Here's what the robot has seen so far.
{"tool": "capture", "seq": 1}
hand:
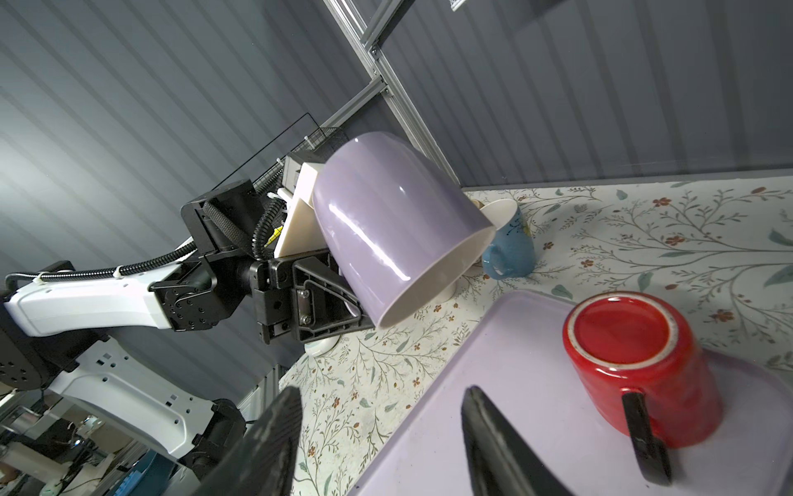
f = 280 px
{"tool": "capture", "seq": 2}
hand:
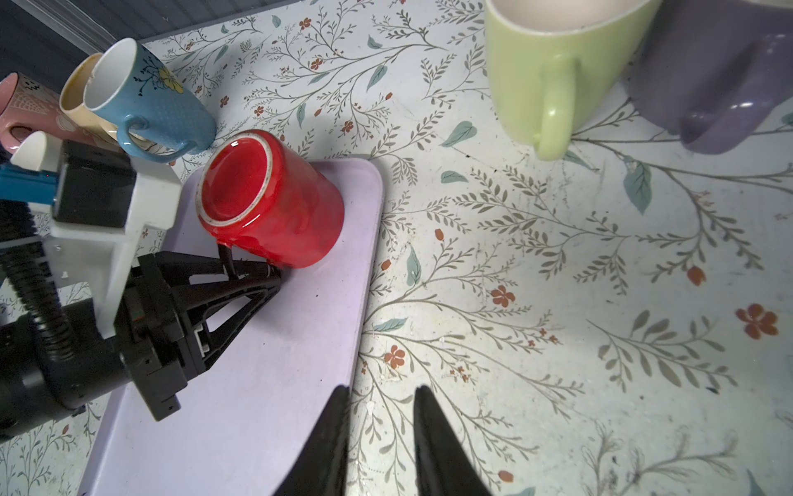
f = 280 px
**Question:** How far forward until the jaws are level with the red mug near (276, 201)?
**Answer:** Roughly 0.117 m.

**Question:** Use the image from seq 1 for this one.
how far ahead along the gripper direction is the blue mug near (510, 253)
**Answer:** Around 0.298 m forward.

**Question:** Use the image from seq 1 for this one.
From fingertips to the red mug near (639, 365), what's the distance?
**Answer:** About 0.215 m from the red mug near (639, 365).

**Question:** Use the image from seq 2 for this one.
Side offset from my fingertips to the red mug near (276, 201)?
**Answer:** Roughly 0.069 m to the left.

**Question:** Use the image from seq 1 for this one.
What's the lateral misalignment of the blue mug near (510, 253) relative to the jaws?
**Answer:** Approximately 0.196 m to the right.

